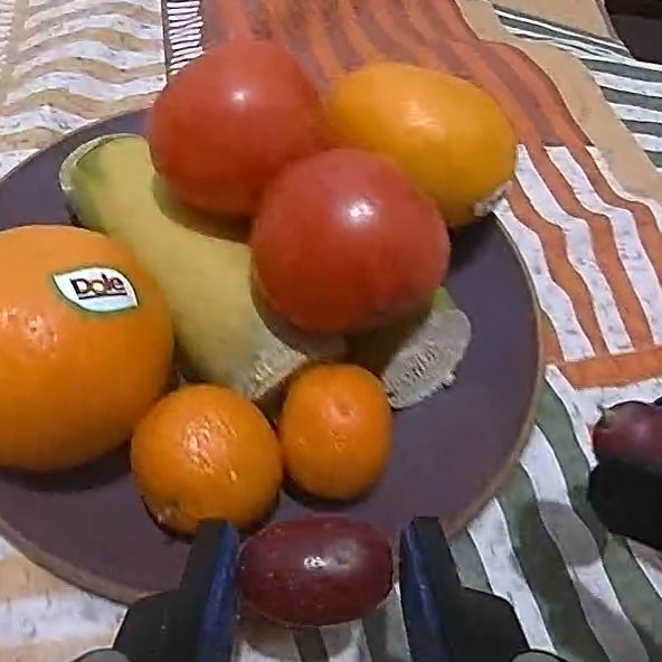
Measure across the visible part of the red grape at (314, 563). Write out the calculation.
Actual span ≈ 1.9 cm
Endpoints: (313, 517), (317, 627)
Span in the image = √((317 - 313)² + (627 - 517)²) = 110 px
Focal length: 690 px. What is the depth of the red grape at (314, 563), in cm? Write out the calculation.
Depth = focal length · actual span / span in the image = 690 · 1.9 / 110 = 11.9 cm
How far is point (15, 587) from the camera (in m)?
0.16
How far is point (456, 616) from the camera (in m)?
0.09
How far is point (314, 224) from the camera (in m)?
0.15
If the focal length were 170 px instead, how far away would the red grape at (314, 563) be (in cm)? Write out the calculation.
Depth = focal length · actual span / span in the image = 170 · 1.9 / 110 = 2.9 cm
